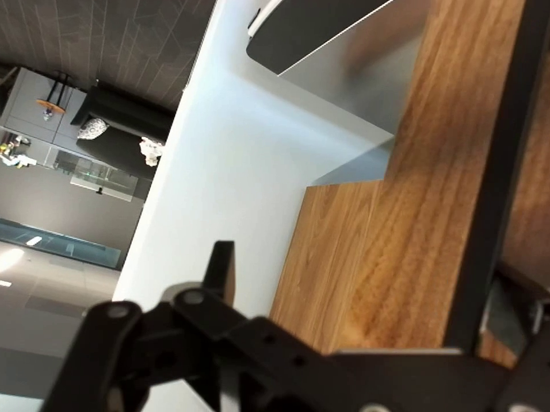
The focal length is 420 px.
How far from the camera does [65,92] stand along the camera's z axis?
571.7 centimetres

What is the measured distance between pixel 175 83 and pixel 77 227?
331.4cm

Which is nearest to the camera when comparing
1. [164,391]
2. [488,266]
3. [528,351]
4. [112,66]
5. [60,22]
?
[528,351]

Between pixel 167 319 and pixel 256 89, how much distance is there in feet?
2.92

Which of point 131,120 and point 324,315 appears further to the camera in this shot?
point 131,120

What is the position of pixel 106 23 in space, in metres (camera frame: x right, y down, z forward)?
(-1.449, -1.571, 3.601)

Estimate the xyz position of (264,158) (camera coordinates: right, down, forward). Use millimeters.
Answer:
(-24, -108, 950)

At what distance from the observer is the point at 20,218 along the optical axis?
20.972 ft

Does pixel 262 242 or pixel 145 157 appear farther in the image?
pixel 145 157

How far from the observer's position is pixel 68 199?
6559mm

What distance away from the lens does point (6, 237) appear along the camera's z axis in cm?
632.4

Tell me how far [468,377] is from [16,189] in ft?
24.59

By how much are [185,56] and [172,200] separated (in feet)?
10.88

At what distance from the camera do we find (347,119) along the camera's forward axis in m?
1.03

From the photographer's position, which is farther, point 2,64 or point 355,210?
point 2,64

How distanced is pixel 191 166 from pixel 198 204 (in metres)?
0.08

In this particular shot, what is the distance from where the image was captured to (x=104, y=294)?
199.17 inches

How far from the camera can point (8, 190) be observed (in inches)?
251.63

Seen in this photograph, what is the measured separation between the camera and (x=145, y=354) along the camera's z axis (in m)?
0.11

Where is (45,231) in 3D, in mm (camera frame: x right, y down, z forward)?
(-3548, 400, 6451)

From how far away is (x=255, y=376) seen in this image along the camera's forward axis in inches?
3.41

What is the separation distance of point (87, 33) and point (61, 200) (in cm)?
343.9

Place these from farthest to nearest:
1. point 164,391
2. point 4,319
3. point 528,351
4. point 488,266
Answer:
point 4,319 > point 164,391 > point 488,266 > point 528,351
